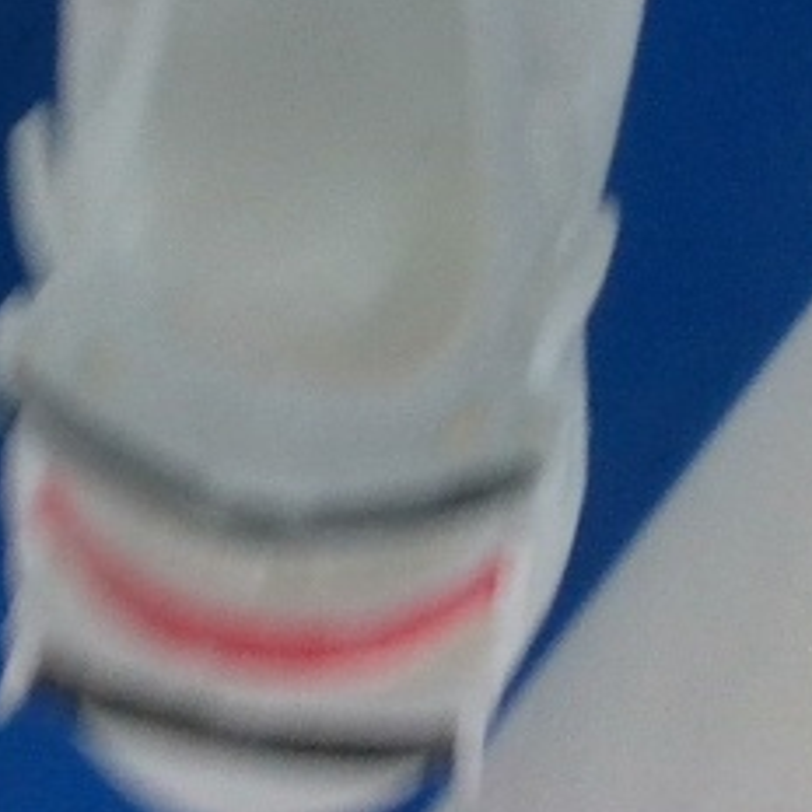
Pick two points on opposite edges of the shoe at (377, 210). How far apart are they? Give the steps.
Real span: about 6.1 cm
Edge pixels: (11, 163), (609, 240)
Span in pixels = sqrt((609 - 11)^2 + (240 - 163)^2) = 603 px
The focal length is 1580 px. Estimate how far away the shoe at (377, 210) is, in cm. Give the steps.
Distance = focal length * real span / span in pixels = 1580 * 6.1 / 603 = 16.0 cm
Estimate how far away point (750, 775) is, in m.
0.186
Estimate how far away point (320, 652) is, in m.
0.159
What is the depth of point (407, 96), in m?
0.153
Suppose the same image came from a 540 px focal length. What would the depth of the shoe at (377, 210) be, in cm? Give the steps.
Distance = focal length * real span / span in pixels = 540 * 6.1 / 603 = 5.5 cm
